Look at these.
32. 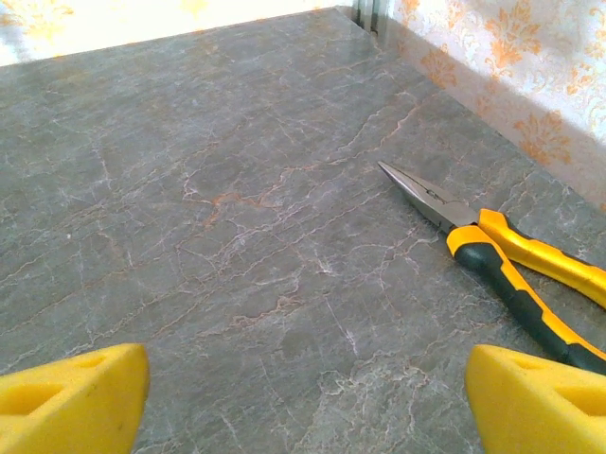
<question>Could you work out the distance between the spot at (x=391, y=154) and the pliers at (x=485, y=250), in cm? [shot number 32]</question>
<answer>10.3</answer>
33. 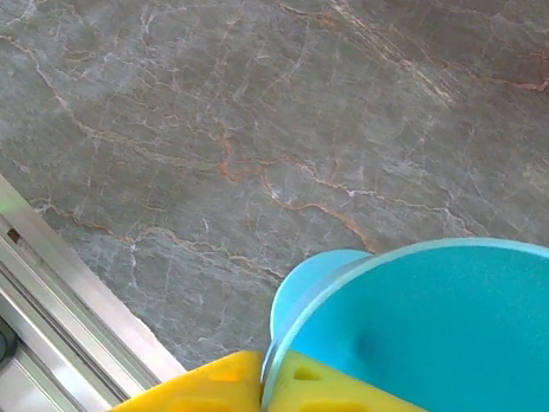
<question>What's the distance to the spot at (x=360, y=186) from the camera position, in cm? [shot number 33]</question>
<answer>24.3</answer>
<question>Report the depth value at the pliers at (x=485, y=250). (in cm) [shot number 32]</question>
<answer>18.2</answer>
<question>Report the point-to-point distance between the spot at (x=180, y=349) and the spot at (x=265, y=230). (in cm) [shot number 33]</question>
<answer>7.4</answer>
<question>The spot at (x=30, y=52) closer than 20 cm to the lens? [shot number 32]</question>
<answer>No.</answer>
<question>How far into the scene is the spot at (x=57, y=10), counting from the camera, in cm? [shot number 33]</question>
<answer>26.1</answer>
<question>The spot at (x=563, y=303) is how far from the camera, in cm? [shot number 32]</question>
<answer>17.9</answer>
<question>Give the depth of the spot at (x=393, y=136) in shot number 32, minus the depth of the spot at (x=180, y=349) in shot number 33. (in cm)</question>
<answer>3.9</answer>
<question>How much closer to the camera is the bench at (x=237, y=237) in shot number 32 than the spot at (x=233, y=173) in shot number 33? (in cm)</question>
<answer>3.4</answer>
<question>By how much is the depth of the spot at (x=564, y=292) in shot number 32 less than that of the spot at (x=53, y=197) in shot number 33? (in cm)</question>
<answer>6.3</answer>
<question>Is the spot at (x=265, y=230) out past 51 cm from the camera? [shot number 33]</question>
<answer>No.</answer>
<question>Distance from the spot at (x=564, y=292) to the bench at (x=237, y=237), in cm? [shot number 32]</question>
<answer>17.3</answer>
